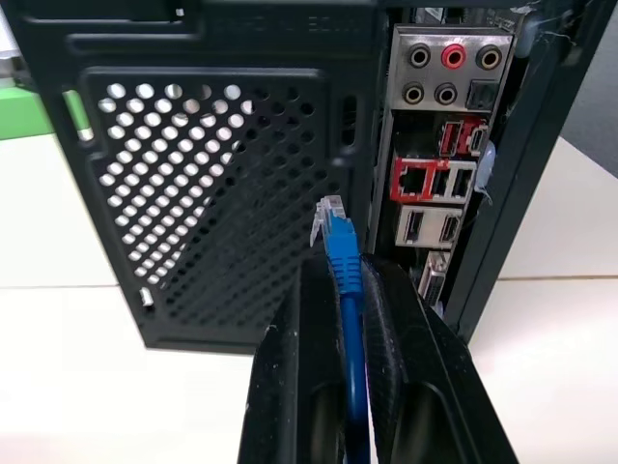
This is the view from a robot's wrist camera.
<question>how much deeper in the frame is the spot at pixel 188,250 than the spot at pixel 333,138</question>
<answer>around 3.6cm</answer>
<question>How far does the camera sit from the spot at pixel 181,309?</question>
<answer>around 20.9cm</answer>
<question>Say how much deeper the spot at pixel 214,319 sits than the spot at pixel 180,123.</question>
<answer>around 6.7cm</answer>
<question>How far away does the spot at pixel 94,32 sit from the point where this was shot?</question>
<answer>around 12.6cm</answer>
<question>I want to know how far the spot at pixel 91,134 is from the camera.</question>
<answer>around 15.0cm</answer>
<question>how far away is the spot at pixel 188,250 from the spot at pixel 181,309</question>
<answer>around 4.4cm</answer>
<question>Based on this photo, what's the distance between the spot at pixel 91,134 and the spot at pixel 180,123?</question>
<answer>around 3.8cm</answer>
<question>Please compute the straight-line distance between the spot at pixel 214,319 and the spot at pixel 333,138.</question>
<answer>around 12.3cm</answer>
